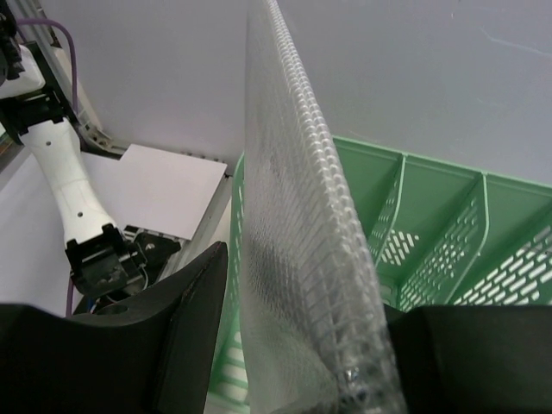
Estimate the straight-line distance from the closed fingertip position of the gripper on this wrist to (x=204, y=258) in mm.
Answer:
34

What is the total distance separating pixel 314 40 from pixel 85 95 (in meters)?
0.47

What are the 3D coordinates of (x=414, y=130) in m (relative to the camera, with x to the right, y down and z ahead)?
(0.220, -0.130, 0.537)

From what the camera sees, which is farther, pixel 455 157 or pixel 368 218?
pixel 455 157

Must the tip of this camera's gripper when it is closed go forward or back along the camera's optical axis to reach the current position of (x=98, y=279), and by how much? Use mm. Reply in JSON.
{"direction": "forward", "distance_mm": 268}

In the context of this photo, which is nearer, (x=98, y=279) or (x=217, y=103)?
(x=98, y=279)

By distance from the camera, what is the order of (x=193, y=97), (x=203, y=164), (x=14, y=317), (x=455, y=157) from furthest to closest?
(x=203, y=164) > (x=193, y=97) > (x=455, y=157) > (x=14, y=317)

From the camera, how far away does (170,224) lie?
61.2 centimetres

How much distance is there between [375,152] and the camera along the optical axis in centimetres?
36.2

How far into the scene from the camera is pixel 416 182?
376 mm

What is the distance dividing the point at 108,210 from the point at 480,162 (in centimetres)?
66.1

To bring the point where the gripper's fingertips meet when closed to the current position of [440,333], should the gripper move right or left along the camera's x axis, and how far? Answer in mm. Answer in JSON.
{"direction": "right", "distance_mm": 22}

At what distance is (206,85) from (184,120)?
0.338ft

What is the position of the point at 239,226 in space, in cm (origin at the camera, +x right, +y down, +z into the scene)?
(-4.3, 1.7, 39.7)

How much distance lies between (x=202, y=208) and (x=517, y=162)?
53.7 cm

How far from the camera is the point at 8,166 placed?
67.9 cm

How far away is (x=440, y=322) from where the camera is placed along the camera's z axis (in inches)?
1.31

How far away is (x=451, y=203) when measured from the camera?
0.38 m

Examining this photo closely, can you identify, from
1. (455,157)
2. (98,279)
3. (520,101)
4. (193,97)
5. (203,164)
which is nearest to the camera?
(98,279)

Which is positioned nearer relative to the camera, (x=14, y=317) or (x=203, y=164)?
(x=14, y=317)

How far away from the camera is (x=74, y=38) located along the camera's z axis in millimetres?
560

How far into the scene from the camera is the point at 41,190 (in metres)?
0.65

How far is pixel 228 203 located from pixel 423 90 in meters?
0.38

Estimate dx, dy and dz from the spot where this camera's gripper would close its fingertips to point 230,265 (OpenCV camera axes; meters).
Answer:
(-0.050, 0.049, 0.268)

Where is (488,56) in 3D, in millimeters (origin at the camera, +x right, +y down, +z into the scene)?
(270, -198, 424)

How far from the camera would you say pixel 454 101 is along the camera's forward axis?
0.48m

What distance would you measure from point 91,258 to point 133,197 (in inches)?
9.63
